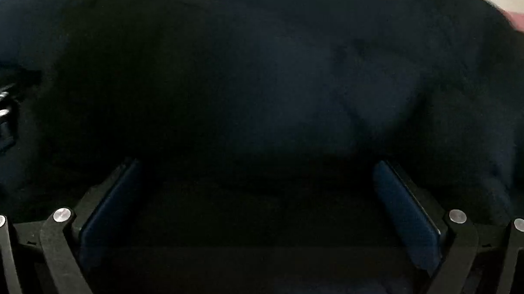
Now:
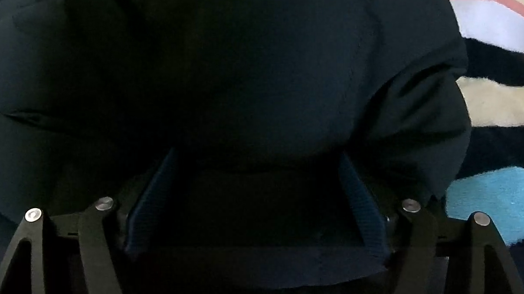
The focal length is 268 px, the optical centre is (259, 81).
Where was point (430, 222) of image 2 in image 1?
on the gripper
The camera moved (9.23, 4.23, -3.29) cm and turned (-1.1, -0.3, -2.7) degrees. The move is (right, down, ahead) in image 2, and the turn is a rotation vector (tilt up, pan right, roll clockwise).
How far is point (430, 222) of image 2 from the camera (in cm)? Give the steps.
In image 1: it moves with the camera, so can't triangulate
Depth by eye ≈ 5.8 cm
